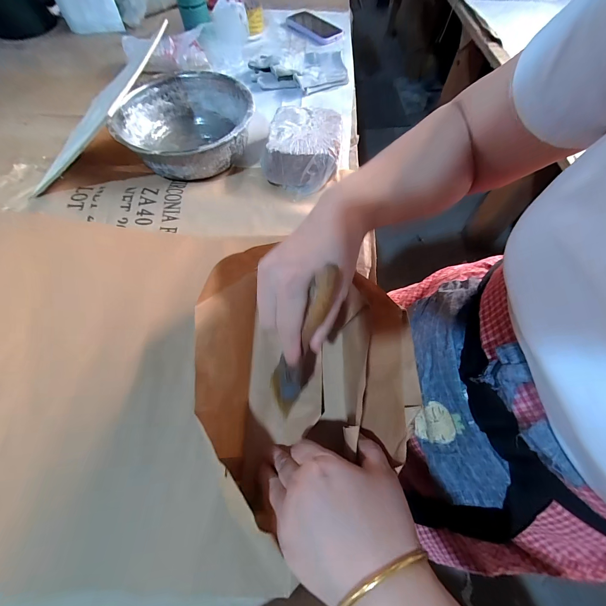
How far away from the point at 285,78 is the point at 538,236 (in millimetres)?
634

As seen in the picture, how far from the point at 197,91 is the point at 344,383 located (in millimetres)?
576

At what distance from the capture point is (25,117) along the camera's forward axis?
54.8 cm

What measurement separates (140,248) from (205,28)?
586mm

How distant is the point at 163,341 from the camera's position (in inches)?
12.52

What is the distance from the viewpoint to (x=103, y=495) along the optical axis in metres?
0.24

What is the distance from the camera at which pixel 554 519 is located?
25.2cm

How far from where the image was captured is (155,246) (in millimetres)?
356

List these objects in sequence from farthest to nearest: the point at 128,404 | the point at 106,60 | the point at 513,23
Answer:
the point at 513,23 > the point at 106,60 > the point at 128,404

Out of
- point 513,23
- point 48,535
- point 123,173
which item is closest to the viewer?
point 48,535

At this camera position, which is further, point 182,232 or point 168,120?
point 168,120

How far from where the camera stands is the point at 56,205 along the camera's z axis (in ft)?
1.41

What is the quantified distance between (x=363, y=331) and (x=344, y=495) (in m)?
0.13

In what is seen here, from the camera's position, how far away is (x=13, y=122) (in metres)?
0.54

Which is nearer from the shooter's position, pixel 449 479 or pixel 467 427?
pixel 467 427

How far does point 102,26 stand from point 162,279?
0.91 m

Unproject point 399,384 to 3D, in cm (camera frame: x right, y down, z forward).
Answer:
(8.4, 7.1, 24.0)

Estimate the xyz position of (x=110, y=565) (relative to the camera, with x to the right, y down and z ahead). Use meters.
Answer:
(-0.150, 0.205, 0.214)

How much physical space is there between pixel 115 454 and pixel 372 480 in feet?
0.78

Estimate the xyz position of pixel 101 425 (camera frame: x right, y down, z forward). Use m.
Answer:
(-0.199, 0.121, 0.271)

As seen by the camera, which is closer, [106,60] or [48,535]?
[48,535]

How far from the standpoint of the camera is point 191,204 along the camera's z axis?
1.398ft

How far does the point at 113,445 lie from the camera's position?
26.4 centimetres
